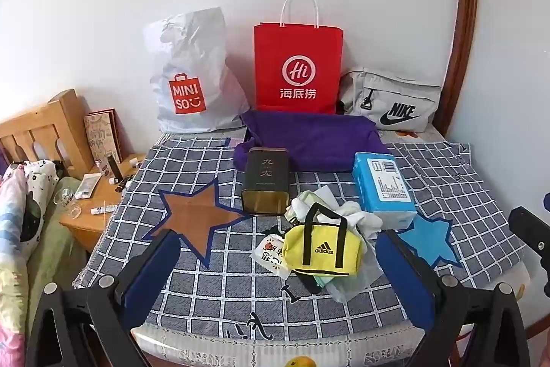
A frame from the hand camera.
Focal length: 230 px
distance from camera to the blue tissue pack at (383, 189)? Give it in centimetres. around 38.2 centimetres
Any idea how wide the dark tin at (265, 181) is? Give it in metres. around 0.077 metres
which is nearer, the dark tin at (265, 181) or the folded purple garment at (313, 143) the dark tin
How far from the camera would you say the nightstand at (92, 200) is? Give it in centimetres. around 60.7 centimetres
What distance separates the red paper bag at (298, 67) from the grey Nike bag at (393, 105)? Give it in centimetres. around 29.9 centimetres
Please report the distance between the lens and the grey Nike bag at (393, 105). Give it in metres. around 0.612 metres
